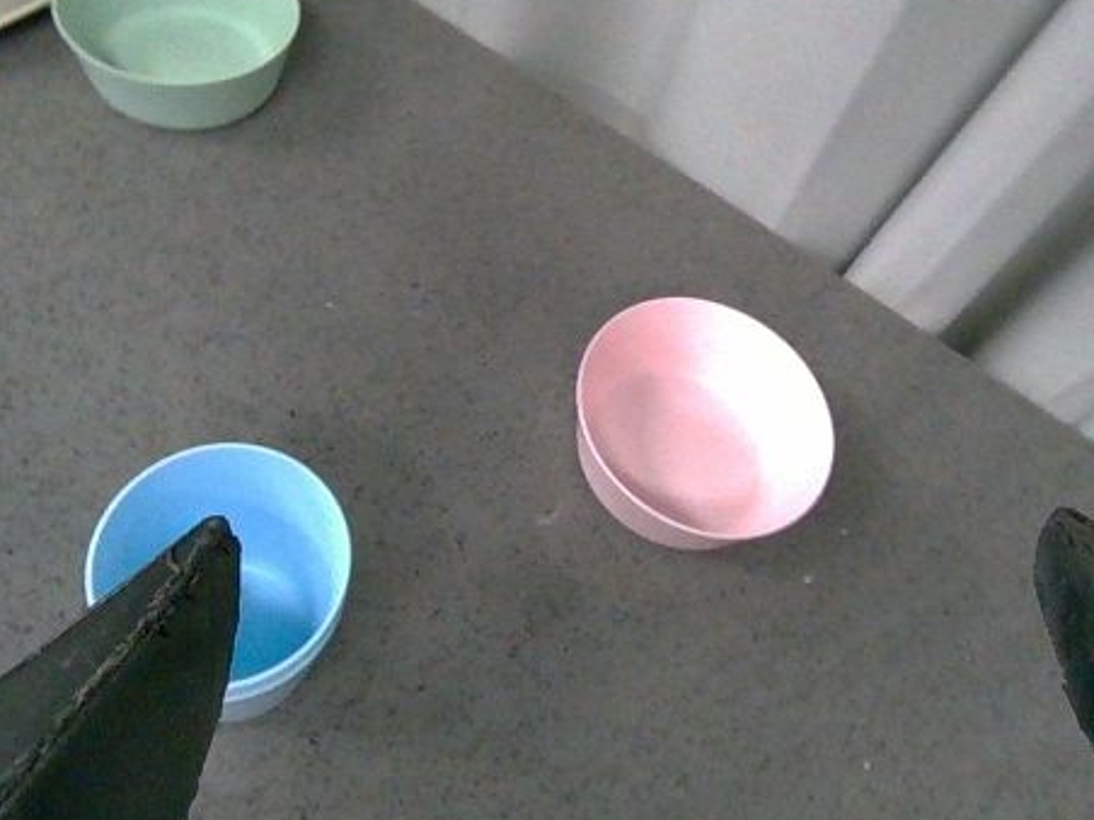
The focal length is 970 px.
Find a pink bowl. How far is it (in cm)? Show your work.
Location: (703, 414)
Opposite edges: (579, 423), (831, 423)
Apparent size = 831 − 579 = 252 px
True size ≈ 11.7 cm
Distance = focal length × true size ÷ apparent size = 970 × 11.7 ÷ 252 = 45.0 cm
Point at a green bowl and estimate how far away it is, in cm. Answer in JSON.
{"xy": [180, 22], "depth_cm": 55.3}
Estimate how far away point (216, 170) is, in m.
0.508
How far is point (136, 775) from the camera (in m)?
0.079
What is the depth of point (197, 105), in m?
0.495
